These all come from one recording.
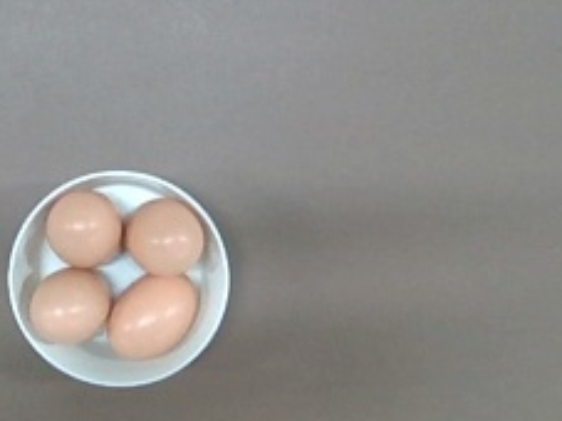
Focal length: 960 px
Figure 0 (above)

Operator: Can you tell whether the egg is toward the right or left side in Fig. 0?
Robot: Left.
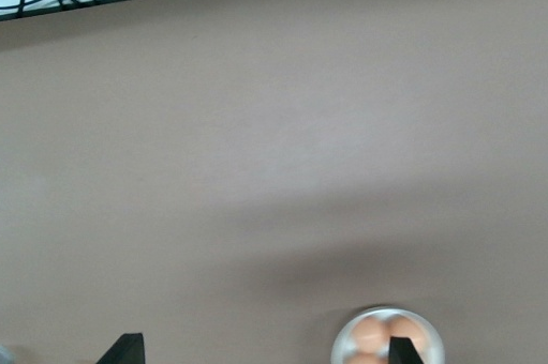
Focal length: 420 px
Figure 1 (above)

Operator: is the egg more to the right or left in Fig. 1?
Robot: Right.
